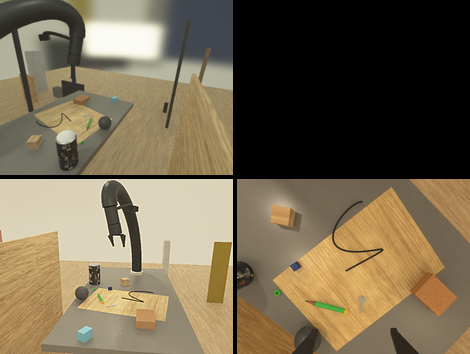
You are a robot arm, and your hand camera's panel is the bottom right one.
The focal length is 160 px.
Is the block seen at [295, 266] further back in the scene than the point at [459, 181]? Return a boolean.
false
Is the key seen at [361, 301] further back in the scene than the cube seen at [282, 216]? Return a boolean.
true
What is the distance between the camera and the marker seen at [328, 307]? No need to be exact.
41 centimetres
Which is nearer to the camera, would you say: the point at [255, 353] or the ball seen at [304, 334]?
the ball seen at [304, 334]
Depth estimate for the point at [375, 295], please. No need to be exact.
43 centimetres
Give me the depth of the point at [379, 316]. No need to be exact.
44 centimetres
